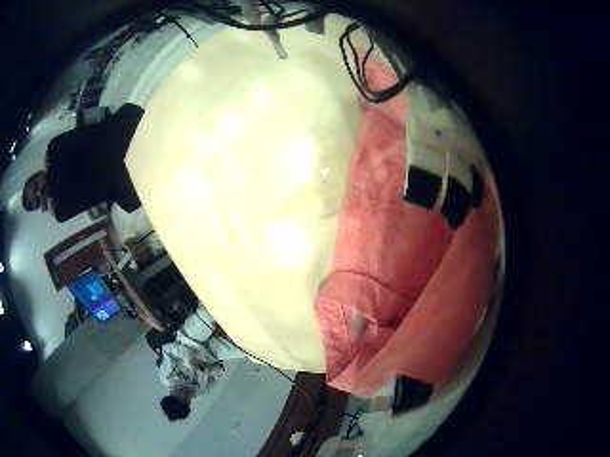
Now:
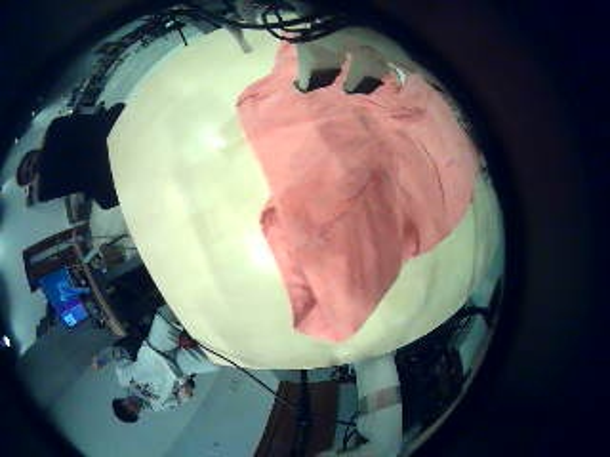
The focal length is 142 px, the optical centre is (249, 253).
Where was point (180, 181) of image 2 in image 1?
[234, 246]
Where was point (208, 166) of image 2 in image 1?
[266, 242]
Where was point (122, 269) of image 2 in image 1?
[155, 270]
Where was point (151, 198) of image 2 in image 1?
[200, 249]
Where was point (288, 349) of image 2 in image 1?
[316, 362]
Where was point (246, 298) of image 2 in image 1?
[290, 333]
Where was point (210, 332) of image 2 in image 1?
[254, 345]
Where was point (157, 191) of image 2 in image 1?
[206, 245]
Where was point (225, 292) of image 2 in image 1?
[273, 327]
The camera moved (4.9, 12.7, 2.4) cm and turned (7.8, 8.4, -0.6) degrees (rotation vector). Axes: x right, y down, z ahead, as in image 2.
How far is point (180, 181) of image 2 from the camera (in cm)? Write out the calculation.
In image 1: (234, 246)
Lens distortion: too large to triangulate
Depth ≈ 18.9 cm
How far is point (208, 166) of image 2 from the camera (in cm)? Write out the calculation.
In image 1: (266, 242)
Lens distortion: too large to triangulate
Depth ≈ 16.7 cm
